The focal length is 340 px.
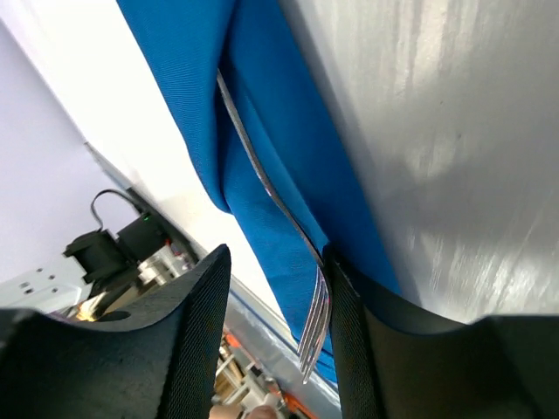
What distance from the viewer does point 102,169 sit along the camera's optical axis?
2.539 ft

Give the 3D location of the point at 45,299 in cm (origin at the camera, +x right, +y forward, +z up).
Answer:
(-28.9, 41.7, -11.2)

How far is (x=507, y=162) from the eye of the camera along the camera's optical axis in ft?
0.252

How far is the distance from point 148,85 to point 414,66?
189mm

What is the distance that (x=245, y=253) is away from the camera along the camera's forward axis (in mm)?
301

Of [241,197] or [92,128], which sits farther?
[92,128]

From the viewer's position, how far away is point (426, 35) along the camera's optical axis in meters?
0.073

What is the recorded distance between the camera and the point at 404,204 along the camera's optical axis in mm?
111

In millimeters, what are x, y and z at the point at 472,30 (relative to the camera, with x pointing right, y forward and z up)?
(37, 66, 35)

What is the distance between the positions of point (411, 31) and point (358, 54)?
0.053 ft

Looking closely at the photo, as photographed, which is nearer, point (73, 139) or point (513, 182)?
point (513, 182)

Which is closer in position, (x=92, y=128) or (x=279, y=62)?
(x=279, y=62)

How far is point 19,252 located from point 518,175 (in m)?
0.905

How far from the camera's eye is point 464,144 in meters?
0.082

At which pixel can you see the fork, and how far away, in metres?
(314, 327), 0.159 metres

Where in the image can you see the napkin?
[293, 131]

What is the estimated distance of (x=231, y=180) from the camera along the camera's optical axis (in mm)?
145

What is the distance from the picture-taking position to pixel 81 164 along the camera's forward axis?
0.740 m

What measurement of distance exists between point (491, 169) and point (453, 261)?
40 millimetres
